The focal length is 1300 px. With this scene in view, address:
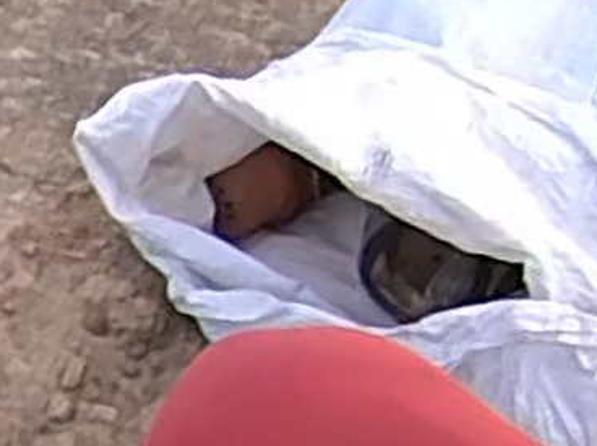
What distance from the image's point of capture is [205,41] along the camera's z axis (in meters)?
1.70

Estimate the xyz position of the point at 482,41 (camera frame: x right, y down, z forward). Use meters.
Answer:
(0.163, -0.161, 1.143)

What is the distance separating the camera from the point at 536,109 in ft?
3.48

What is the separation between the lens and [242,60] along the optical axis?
66.79 inches

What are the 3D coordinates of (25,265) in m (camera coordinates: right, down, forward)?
(-0.259, 0.040, 1.228)

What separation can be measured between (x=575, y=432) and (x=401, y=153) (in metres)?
0.23

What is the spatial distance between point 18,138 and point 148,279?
0.32 metres

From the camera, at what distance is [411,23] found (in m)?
1.16

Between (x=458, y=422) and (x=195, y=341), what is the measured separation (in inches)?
29.04

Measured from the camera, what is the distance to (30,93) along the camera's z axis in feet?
4.99

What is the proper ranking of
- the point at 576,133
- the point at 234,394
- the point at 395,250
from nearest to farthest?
the point at 234,394, the point at 576,133, the point at 395,250

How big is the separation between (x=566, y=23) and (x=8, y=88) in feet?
2.26

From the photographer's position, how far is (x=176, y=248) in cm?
115.8

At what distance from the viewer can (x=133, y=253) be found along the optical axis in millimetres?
1257

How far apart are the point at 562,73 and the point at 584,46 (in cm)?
4.2

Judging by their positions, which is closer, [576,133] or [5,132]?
[576,133]

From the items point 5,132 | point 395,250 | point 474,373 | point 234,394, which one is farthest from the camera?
point 5,132

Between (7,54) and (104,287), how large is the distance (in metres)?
0.50

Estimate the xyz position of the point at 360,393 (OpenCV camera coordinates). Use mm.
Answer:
(20, 56, 430)

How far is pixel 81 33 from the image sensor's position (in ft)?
5.50

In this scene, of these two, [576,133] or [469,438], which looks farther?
[576,133]

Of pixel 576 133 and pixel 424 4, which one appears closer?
pixel 576 133

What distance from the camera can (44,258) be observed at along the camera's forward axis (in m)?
1.24
